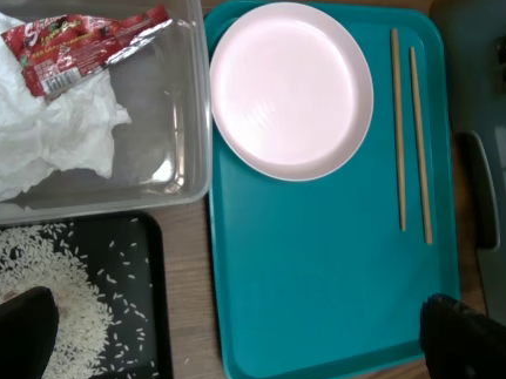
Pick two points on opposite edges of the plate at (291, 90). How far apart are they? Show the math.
Actual span ≈ 19.0 cm
Opposite edges: (291, 2), (291, 181)
Span in the image = 181 − 2 = 179 px
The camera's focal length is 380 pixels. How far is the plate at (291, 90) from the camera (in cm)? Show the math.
Depth = focal length × actual span / span in the image = 380 × 19.0 / 179 = 40.3 cm
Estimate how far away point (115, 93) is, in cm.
36.3
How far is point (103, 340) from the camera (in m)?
0.358
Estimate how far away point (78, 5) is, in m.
0.350
